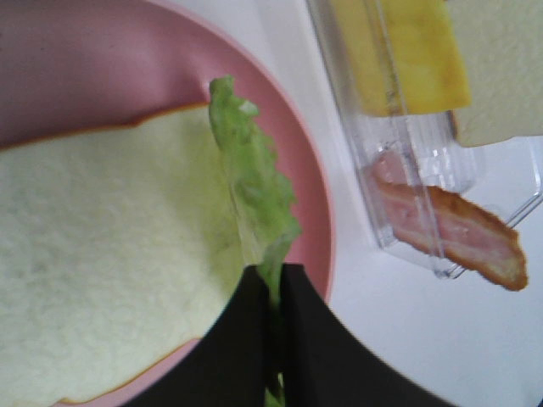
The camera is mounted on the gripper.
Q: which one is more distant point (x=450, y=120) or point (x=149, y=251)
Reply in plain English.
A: Point (x=450, y=120) is the farther one.
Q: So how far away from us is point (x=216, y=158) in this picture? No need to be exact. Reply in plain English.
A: Somewhere near 18cm.
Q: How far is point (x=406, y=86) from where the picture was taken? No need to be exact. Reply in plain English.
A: Depth: 21cm.
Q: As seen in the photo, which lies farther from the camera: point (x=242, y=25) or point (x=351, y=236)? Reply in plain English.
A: point (x=351, y=236)
